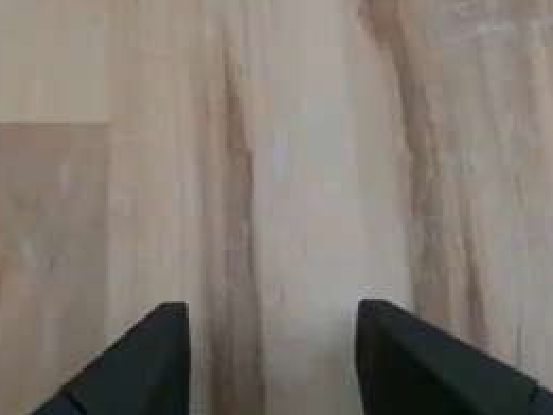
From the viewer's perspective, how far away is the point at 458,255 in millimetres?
125

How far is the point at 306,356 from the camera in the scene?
115mm

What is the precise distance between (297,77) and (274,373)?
0.055 m

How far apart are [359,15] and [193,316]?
2.63 inches

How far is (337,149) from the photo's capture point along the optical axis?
12.8cm

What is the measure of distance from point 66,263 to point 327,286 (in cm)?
4.4

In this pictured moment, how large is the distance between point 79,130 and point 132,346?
0.169 ft

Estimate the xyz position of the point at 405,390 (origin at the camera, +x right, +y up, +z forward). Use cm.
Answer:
(1.6, -2.3, 8.7)

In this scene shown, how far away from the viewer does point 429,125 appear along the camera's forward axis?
0.433ft

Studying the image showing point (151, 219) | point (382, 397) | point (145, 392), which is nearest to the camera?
point (145, 392)

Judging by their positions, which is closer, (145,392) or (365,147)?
(145,392)

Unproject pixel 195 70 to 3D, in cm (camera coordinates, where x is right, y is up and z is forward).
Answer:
(-1.5, 2.5, 12.9)

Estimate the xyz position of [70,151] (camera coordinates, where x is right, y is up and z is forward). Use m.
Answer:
(-0.037, 0.010, 0.120)

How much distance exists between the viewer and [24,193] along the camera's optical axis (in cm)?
11.6

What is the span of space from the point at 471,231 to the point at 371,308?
3.3 cm

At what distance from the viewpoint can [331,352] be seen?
0.116 metres

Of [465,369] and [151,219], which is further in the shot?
[151,219]

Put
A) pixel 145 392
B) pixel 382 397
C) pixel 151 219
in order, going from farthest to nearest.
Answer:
pixel 151 219 > pixel 382 397 > pixel 145 392

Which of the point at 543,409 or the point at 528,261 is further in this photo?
the point at 528,261

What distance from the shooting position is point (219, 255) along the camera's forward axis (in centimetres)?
11.8

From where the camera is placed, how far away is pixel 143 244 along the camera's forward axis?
0.117 m

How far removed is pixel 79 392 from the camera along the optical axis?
7.1 centimetres
